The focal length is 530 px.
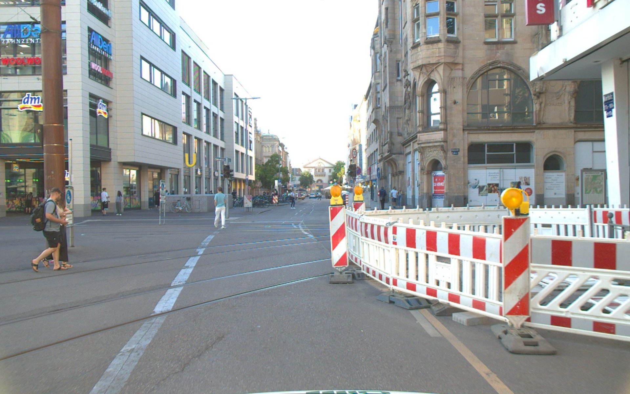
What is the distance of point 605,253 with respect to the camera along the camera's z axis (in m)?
5.23

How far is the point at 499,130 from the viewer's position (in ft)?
115

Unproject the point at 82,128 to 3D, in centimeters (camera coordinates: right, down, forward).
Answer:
(-1573, -409, 3504)

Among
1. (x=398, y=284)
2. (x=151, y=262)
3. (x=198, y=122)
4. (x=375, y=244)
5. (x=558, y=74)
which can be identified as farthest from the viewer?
(x=198, y=122)

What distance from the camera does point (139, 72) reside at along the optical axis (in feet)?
138

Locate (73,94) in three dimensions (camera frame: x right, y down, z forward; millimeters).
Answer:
(-16336, -6241, 35071)

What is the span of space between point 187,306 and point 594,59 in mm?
10128

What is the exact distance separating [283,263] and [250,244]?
4.30 meters

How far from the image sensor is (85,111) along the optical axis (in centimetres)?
3546

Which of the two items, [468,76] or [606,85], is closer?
[606,85]

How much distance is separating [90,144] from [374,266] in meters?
32.1

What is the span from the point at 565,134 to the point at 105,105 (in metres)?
32.0

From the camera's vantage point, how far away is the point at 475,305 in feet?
20.3

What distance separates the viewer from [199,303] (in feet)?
23.7

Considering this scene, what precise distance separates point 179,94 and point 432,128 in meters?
28.4

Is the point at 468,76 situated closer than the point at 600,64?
No

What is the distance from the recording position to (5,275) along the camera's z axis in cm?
1018

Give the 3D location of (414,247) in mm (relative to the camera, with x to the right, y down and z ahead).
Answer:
(1272, 691, 7161)

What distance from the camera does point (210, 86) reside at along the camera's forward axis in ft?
240

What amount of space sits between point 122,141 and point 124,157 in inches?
46.3

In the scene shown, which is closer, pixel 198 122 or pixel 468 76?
pixel 468 76

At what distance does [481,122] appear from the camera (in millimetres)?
35122

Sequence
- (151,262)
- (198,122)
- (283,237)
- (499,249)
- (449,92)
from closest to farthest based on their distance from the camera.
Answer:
(499,249)
(151,262)
(283,237)
(449,92)
(198,122)
